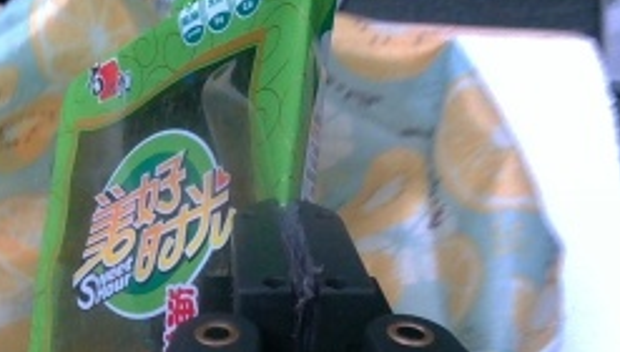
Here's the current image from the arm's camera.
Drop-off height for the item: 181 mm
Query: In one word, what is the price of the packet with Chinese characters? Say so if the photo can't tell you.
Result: Unknown
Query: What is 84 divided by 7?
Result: Twelve
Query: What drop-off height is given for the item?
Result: The drop-off height given is 181 mm.
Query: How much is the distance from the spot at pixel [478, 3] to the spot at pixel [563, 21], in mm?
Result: 235
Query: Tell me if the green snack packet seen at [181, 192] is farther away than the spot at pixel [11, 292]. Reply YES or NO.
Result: NO.
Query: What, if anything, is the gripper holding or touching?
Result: The gripper appears to be holding the edge of a green packet with Chinese writing on it.
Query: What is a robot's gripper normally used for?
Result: Grasping and moving objects
